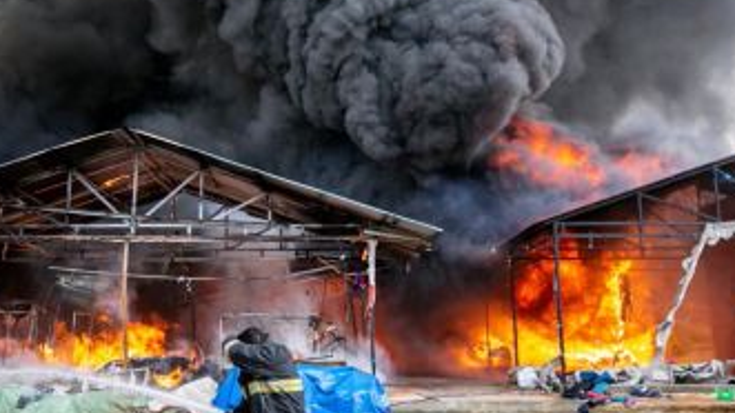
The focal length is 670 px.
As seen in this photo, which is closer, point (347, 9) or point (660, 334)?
point (660, 334)

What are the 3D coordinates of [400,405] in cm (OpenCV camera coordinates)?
(49, 306, 1022)

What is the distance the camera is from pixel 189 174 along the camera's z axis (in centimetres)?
1281

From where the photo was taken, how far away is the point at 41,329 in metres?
18.0

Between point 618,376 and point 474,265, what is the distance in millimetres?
9893

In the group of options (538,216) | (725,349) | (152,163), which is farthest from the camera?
(538,216)

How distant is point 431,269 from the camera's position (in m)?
23.7

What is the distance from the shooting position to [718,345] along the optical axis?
17.9 m

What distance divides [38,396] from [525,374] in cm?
917

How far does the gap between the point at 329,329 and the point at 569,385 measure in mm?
6811

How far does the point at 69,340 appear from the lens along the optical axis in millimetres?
18467

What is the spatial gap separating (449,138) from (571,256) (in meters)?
5.54

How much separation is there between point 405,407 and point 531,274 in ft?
39.6

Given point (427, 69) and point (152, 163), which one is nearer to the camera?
point (152, 163)

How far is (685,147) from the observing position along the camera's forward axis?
82.4 feet

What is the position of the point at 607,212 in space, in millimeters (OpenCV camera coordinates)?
(5941, 158, 17188)

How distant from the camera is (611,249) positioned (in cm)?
1856

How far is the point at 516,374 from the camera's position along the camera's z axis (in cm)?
1462

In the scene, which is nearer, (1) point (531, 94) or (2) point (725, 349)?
(2) point (725, 349)

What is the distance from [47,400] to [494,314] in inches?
642

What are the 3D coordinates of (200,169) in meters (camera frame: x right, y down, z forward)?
(-3.08, -0.67, 12.12)

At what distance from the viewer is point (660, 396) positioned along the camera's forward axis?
12180 mm

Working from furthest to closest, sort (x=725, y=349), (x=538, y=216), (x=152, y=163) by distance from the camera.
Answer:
1. (x=538, y=216)
2. (x=725, y=349)
3. (x=152, y=163)
